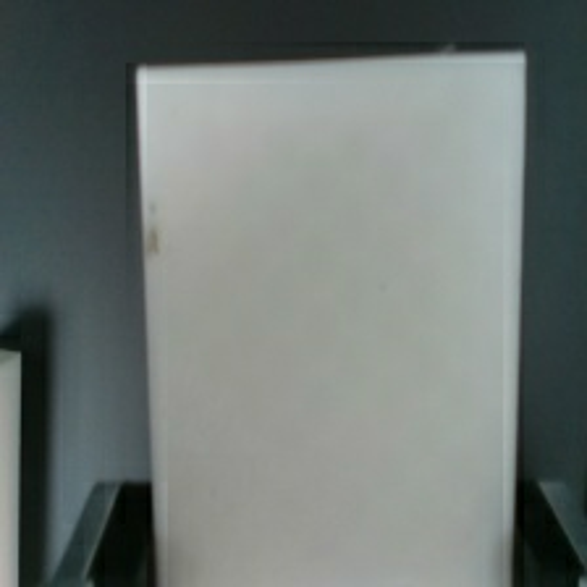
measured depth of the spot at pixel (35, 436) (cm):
23.1
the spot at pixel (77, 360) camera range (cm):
22.9
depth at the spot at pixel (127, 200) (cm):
22.4
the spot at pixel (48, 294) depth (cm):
22.6
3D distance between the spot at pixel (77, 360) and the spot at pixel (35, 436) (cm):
3.5
